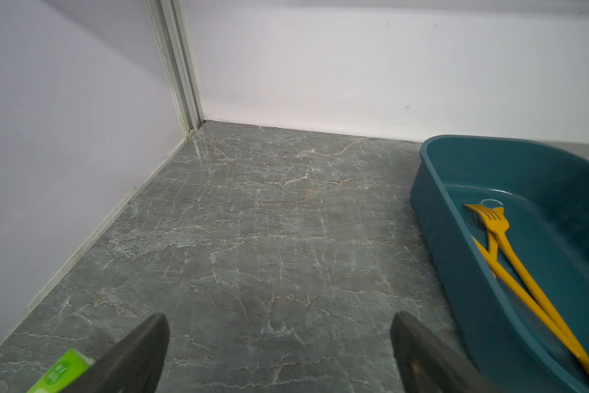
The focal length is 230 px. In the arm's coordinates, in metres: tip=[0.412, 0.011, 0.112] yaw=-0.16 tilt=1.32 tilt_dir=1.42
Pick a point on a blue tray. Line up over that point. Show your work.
Blue tray: at (530, 177)
Going straight down, the gripper lands at: (274, 391)
Error right in the image ≈ 0.296 m
Error up in the image ≈ 0.173 m
Image right, in the arm's axes = (cos(yaw), sin(yaw)) = (cos(-0.16), sin(-0.16)) = (0.987, -0.159)
Image up, in the arm's axes = (-sin(yaw), cos(yaw)) = (0.159, 0.987)
Move = error right * image right + error up * image up = 0.296 * (0.987, -0.159) + 0.173 * (0.159, 0.987) = (0.320, 0.124) m
Target = tip + move = (0.412, 0.011) + (0.320, 0.124) = (0.732, 0.135) m
Distance to move = sqrt(0.320^2 + 0.124^2) = 0.343 m
Lined up before the move (within 0.02 m)? 0.343 >= 0.02, so no
